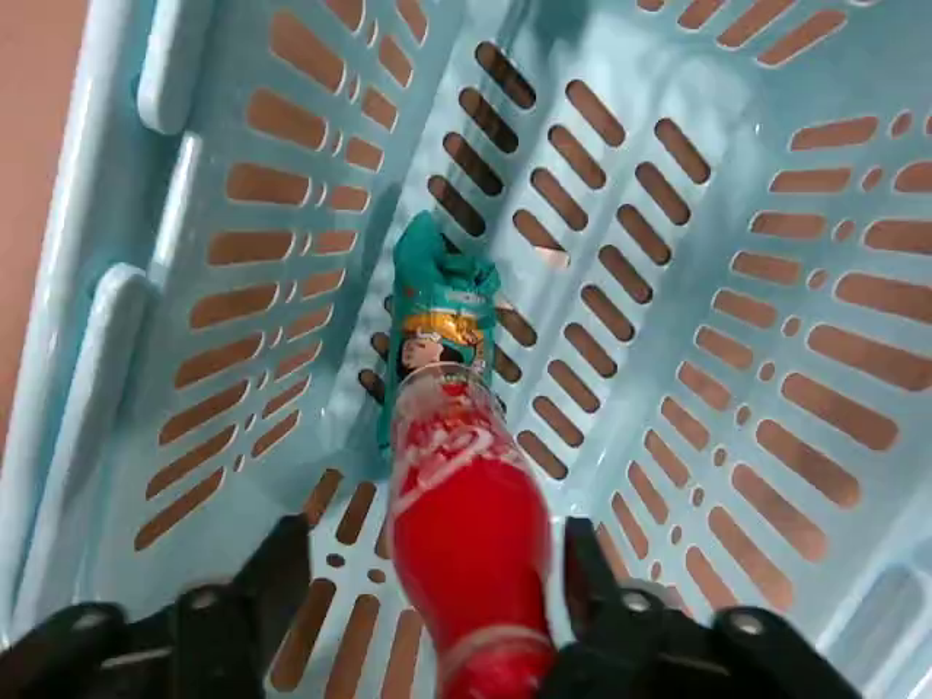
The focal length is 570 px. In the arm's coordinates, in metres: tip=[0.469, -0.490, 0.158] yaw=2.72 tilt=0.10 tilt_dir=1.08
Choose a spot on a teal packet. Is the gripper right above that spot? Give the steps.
Teal packet: at (439, 293)
Spot straight below the gripper: (438, 540)
Error right in the image ≈ -0.007 m
Error up in the image ≈ 0.056 m
Image right, in the arm's axes = (cos(yaw), sin(yaw)) = (cos(2.72), sin(2.72)) = (-0.912, 0.409)
Image up, in the arm's axes = (-sin(yaw), cos(yaw)) = (-0.409, -0.912)
Move = error right * image right + error up * image up = -0.007 * (-0.912, 0.409) + 0.056 * (-0.409, -0.912) = (-0.017, -0.054) m
New position = tip + move = (0.469, -0.490) + (-0.017, -0.054) = (0.452, -0.544) m
Length of the move = sqrt((-0.017)^2 + (-0.054)^2) = 0.057 m
Lined up (within 0.02 m)? 0.057 >= 0.02, so no
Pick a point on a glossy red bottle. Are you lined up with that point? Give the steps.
Glossy red bottle: at (466, 554)
Spot straight below the gripper: (438, 540)
Error right in the image ≈ 0.008 m
Error up in the image ≈ 0.012 m (measured parallel to the ground, though from here the point appears below the landing spot)
Image right, in the arm's axes = (cos(yaw), sin(yaw)) = (cos(2.72), sin(2.72)) = (-0.912, 0.409)
Image up, in the arm's axes = (-sin(yaw), cos(yaw)) = (-0.409, -0.912)
Move = error right * image right + error up * image up = 0.008 * (-0.912, 0.409) + 0.012 * (-0.409, -0.912) = (-0.012, -0.008) m
New position = tip + move = (0.469, -0.490) + (-0.012, -0.008) = (0.457, -0.498) m
Length of the move = sqrt((-0.012)^2 + (-0.008)^2) = 0.014 m
Lined up (within 0.02 m)? 0.014 < 0.02, so yes
